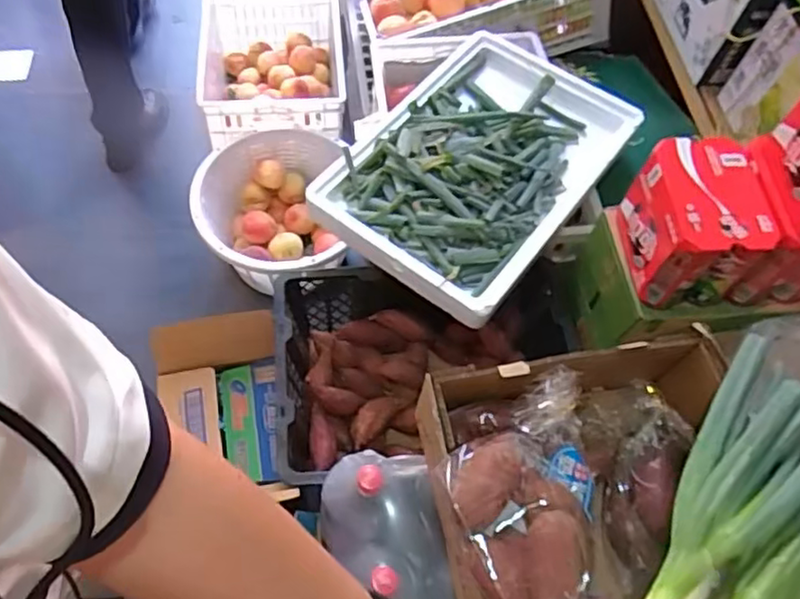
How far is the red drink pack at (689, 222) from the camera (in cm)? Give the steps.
Opposite edges: (668, 138), (666, 307)
Physical span ≈ 22.4 cm
Apparent span = √((668 − 666)² + (307 − 138)²) = 169 px
Focal length ≈ 650 px
Depth = focal length × physical span / apparent span = 650 × 22.4 / 169 = 86.2 cm
